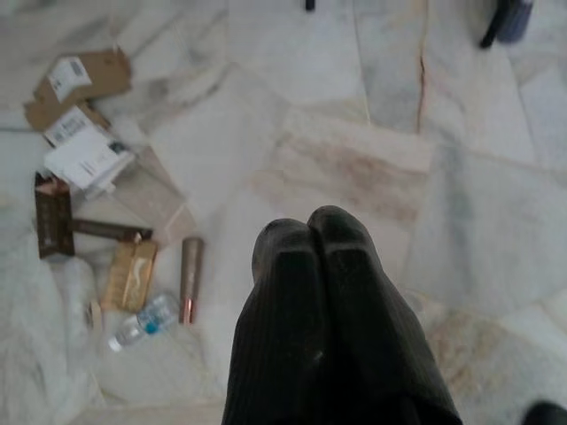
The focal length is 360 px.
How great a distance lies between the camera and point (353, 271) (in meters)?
0.065

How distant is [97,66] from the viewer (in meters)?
0.912

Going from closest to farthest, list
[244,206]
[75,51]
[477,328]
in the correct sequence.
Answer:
[477,328] → [244,206] → [75,51]

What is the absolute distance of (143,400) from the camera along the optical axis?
668 millimetres

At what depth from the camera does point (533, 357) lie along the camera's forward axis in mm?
619

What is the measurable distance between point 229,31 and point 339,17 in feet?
0.897

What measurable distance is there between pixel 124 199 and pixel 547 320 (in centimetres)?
87.5

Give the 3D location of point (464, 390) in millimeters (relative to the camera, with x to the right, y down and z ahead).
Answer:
(302, 303, 611)

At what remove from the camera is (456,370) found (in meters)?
0.622

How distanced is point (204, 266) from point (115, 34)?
2.285ft

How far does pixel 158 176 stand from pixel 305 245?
2.665 ft

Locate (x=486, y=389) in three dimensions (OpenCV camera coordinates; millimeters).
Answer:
(340, 300, 611)

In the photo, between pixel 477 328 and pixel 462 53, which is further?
pixel 462 53

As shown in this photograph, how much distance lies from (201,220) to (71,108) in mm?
455

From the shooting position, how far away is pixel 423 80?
803 millimetres

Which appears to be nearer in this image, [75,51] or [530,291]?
[530,291]

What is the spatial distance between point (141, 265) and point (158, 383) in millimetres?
234

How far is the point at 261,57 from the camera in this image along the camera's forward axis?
867mm

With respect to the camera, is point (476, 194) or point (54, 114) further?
point (54, 114)

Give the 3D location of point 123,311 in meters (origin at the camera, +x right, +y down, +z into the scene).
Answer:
(-0.326, 0.197, 0.720)

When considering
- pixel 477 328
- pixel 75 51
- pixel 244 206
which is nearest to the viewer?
pixel 477 328

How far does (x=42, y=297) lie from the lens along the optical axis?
782mm

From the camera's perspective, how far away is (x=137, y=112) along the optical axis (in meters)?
0.877
